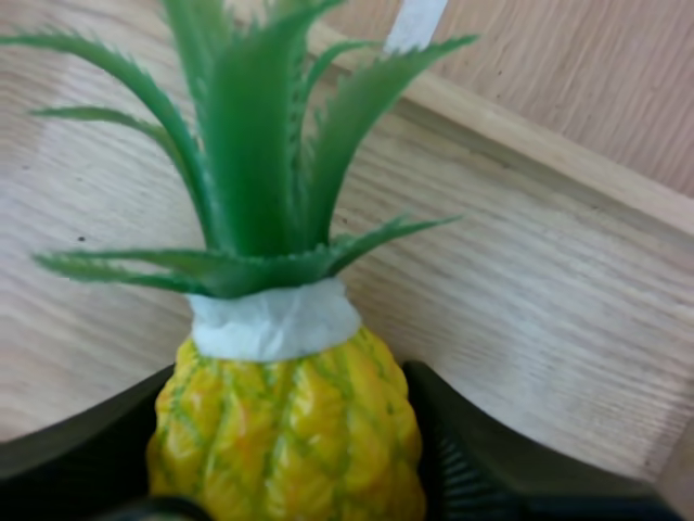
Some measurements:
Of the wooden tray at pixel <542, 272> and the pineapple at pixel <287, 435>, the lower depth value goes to the pineapple.
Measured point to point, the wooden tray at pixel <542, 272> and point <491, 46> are 0.07 m apart.
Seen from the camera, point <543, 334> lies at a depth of 0.12 m.
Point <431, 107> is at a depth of 0.10 m.
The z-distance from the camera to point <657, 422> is 0.12 m.
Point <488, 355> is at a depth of 0.12 m.
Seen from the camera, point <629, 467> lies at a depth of 0.12 m.
